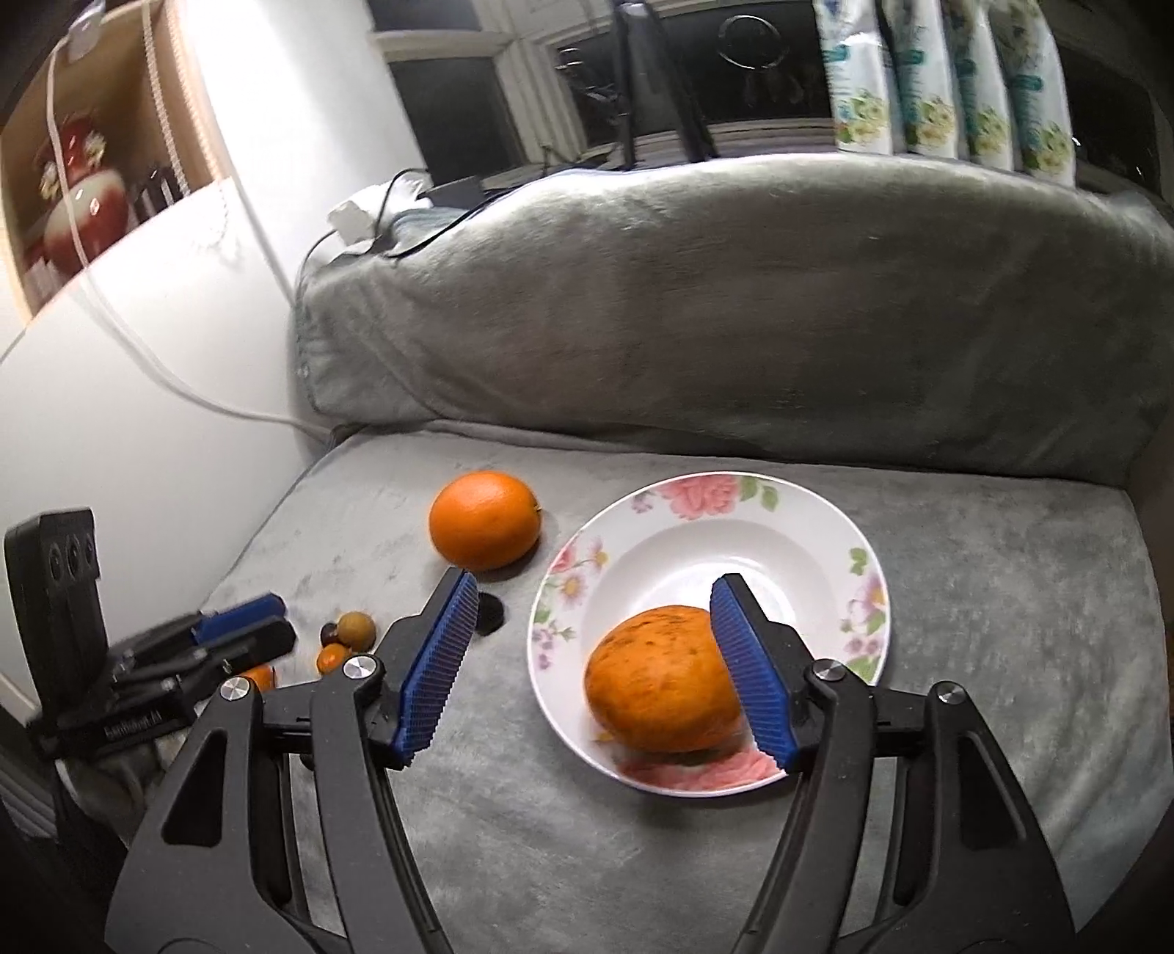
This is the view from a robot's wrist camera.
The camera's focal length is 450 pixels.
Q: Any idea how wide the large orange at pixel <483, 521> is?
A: 74 millimetres
